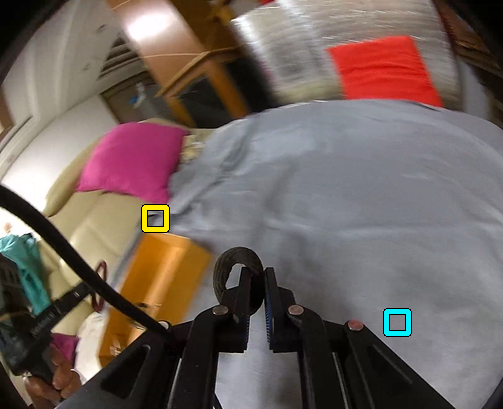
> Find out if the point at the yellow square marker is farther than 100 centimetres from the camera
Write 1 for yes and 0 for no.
0
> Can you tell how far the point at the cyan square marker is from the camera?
13.7 centimetres
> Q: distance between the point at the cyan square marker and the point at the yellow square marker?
65.7 centimetres
